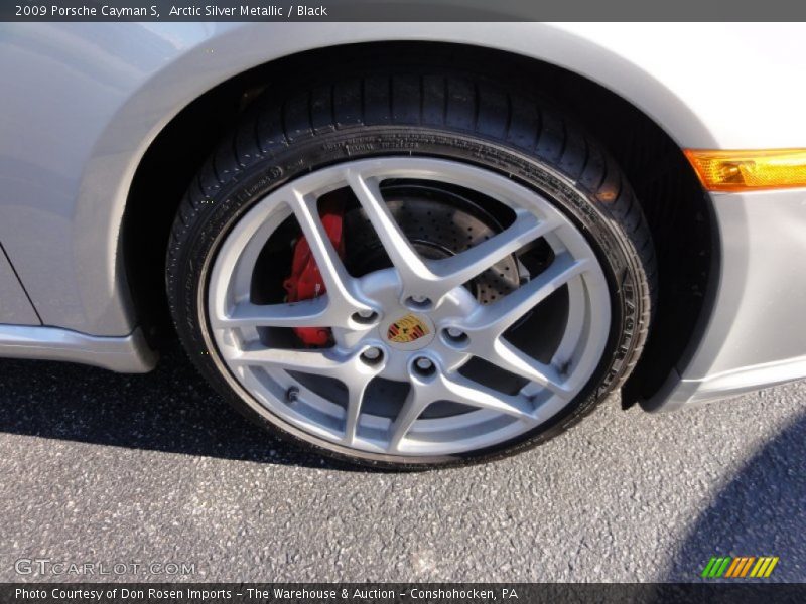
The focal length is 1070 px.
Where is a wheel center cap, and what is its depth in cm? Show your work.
Location: (408, 331)
Endpoints: (381, 331), (434, 331)
Apparent size = 434 - 381 = 53 px
True size ≈ 7.1 cm
Distance from the camera = focal length × true size / apparent size = 1070 × 7.1 / 53 = 143.3 cm
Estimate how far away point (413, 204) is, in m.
1.41
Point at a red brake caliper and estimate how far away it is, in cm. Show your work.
Location: (310, 272)
Endpoints: (302, 342), (328, 199)
Apparent size = √((328 - 302)² + (342 - 199)²) = 145 px
True size ≈ 19.8 cm
Distance from the camera = focal length × true size / apparent size = 1070 × 19.8 / 145 = 146.1 cm
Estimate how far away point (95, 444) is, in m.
1.61
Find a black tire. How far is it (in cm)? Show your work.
Location: (437, 134)
Endpoints: (191, 186), (647, 227)
Apparent size = √((647 - 191)² + (227 - 186)²) = 458 px
True size ≈ 55.0 cm
Distance from the camera = focal length × true size / apparent size = 1070 × 55.0 / 458 = 128.5 cm
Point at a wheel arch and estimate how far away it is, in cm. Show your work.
Location: (546, 78)
Endpoints: (143, 154), (707, 202)
Apparent size = √((707 - 143)² + (202 - 154)²) = 566 px
True size ≈ 72.6 cm
Distance from the camera = focal length × true size / apparent size = 1070 × 72.6 / 566 = 137.2 cm
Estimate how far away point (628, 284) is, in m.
1.34
